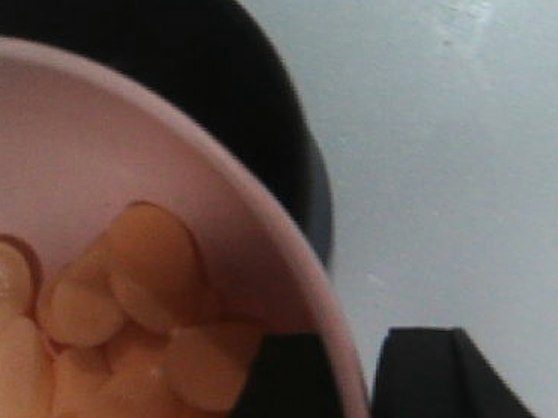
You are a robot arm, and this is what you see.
The spot at x=360, y=245 is at a depth of three hundred two millimetres.
distance from the spot at x=232, y=12 to the spot at x=233, y=212 is roughly one hundred seventeen millimetres
As for the spot at x=232, y=12 and the spot at x=69, y=29, the farther away is the spot at x=69, y=29.
